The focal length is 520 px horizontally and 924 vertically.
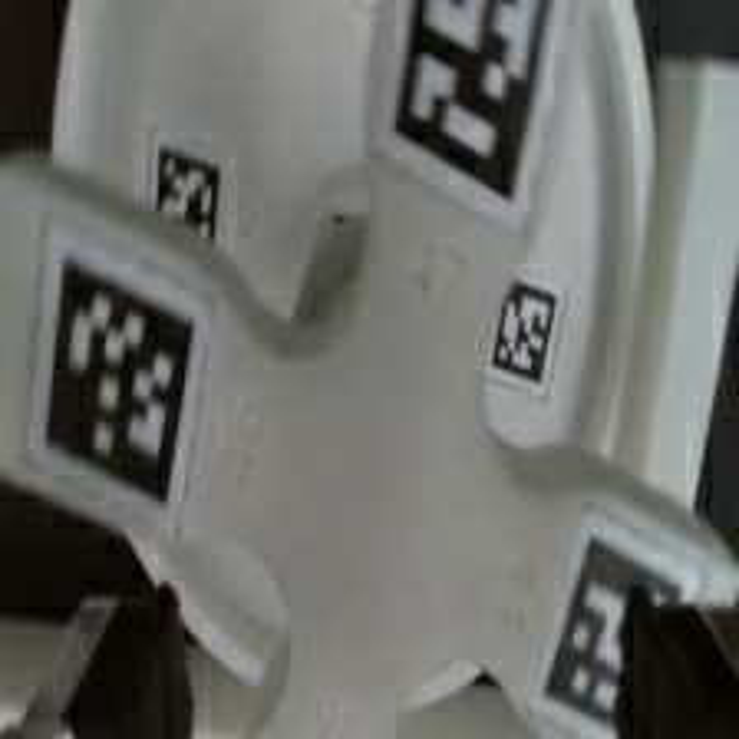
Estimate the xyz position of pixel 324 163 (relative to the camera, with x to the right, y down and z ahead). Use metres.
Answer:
(-0.018, -0.040, 0.184)

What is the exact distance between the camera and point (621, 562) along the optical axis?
9.6 cm

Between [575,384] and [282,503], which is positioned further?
[575,384]

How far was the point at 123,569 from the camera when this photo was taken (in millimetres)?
211

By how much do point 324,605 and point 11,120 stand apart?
158mm

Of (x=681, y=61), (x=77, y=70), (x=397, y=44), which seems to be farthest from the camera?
(x=681, y=61)

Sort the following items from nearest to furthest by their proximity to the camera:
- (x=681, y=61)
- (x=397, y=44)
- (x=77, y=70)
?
1. (x=397, y=44)
2. (x=77, y=70)
3. (x=681, y=61)

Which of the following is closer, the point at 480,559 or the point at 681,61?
the point at 480,559

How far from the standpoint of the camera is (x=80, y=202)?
3.25 inches

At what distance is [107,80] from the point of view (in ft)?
0.553

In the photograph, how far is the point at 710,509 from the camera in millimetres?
219

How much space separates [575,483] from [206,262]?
0.228 feet

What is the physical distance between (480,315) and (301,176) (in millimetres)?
112

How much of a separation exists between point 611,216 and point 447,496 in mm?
129

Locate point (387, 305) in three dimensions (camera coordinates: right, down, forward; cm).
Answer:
(0.2, -0.5, 8.6)

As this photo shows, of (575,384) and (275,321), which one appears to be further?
(575,384)

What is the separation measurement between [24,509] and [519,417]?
19.5 cm

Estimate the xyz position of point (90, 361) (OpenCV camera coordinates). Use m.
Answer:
(-0.047, 0.000, 0.086)

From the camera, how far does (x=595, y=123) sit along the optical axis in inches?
7.33

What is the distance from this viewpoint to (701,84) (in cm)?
16.7

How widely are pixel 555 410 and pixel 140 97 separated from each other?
0.538 ft

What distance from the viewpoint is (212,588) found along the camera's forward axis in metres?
0.204

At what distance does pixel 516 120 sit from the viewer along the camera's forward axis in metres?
0.081
